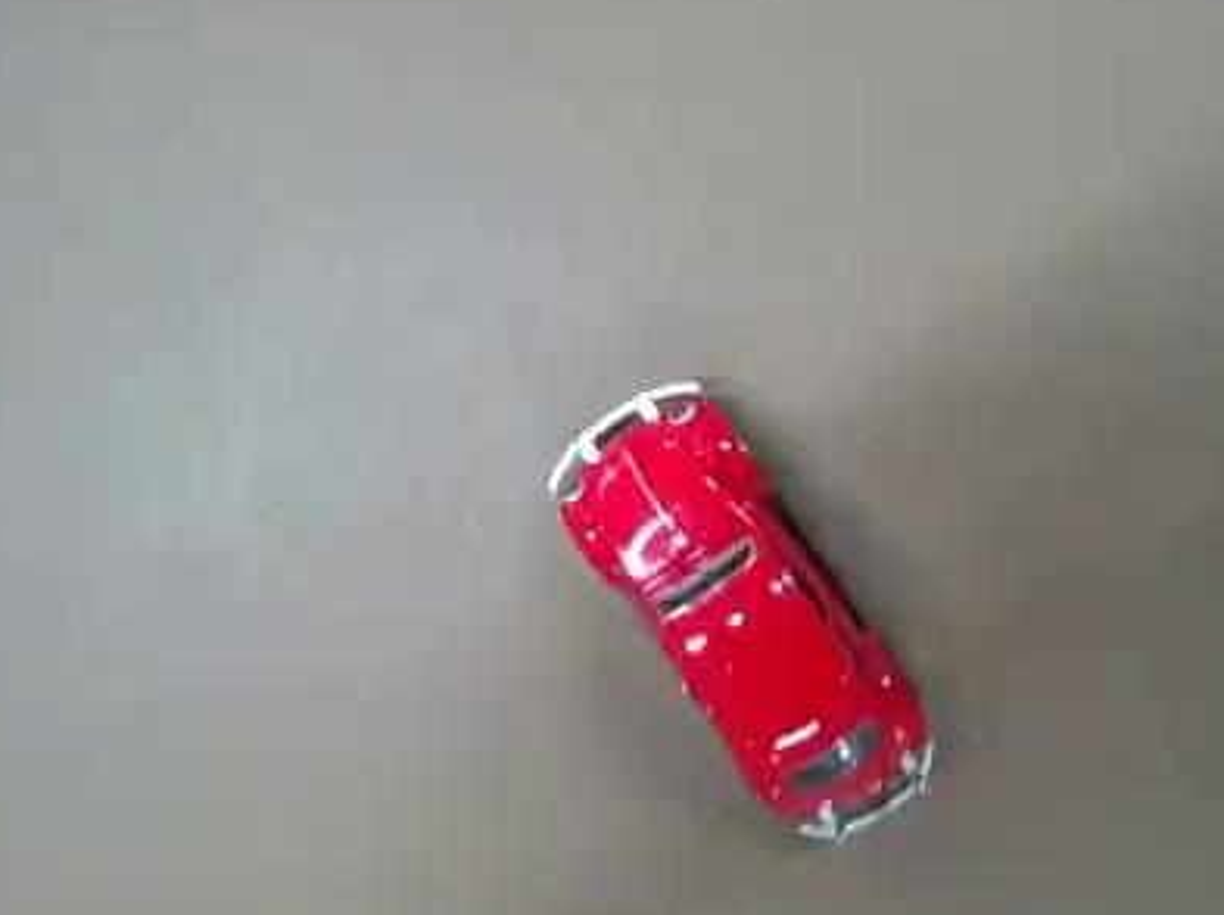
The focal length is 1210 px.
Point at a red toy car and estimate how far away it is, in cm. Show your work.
Position in the image: (671, 508)
Edge pixels: (605, 414), (881, 813)
Size in pixels = sqrt((881 - 605)**2 + (813 - 414)**2) = 485 px
Physical size ~ 11.6 cm
Depth = focal length * physical size / size in pixels = 1210 * 11.6 / 485 = 28.9 cm
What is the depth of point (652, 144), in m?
0.279
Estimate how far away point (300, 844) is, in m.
0.312
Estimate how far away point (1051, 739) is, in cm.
30.6
